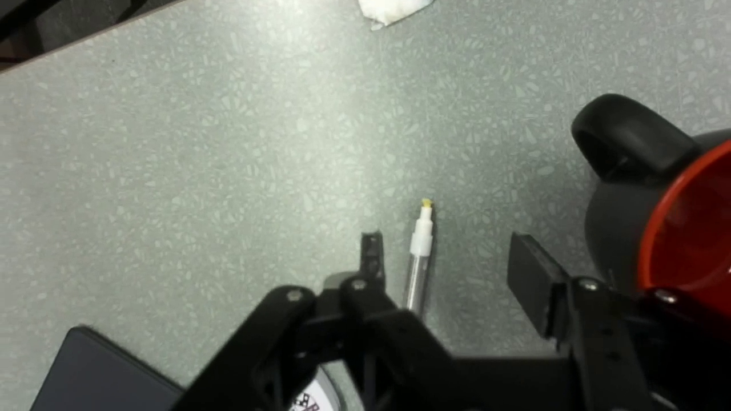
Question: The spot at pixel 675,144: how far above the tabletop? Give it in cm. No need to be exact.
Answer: It's 7 cm up.

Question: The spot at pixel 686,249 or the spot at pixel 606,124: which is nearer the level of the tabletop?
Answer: It's the spot at pixel 686,249.

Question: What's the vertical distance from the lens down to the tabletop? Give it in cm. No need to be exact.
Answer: It's 23 cm up.

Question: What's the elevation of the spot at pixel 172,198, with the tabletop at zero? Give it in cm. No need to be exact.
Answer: It's 0 cm up.

